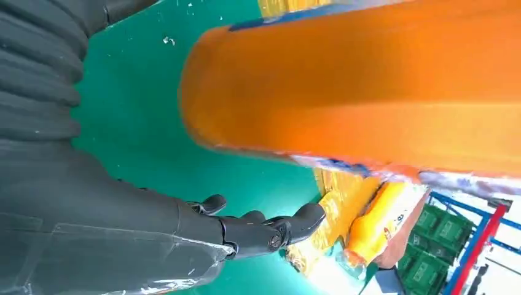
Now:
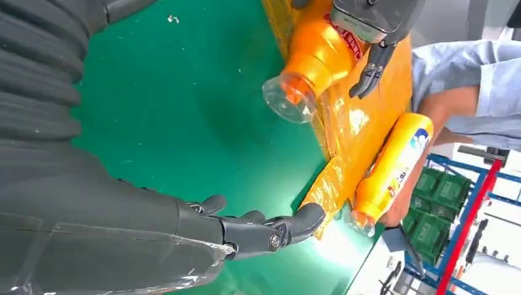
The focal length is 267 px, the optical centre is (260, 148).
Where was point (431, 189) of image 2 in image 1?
[431, 228]
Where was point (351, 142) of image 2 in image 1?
[349, 178]
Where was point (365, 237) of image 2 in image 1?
[356, 279]
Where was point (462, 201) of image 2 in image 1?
[463, 244]
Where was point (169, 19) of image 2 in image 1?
[165, 41]
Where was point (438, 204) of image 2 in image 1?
[438, 244]
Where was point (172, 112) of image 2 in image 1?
[158, 136]
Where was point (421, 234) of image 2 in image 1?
[417, 274]
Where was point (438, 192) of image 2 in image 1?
[439, 231]
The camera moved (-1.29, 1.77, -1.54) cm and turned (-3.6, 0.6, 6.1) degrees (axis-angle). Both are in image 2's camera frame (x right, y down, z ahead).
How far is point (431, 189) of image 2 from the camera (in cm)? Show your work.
In image 1: (431, 228)
Lens distortion: small
Corrected for the turn = (431, 228) rotated by (3.6, -0.6, -6.1) degrees = (431, 192)
Shift in y = 192 - 189 = 3 px, too small to triangulate
Depth ≈ 293.2 cm
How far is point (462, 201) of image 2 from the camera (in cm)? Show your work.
In image 1: (463, 244)
Lens distortion: small
Corrected for the turn = (463, 244) rotated by (3.6, -0.6, -6.1) degrees = (463, 204)
Shift in y = 204 - 201 = 3 px, too small to triangulate
Depth ≈ 274.8 cm
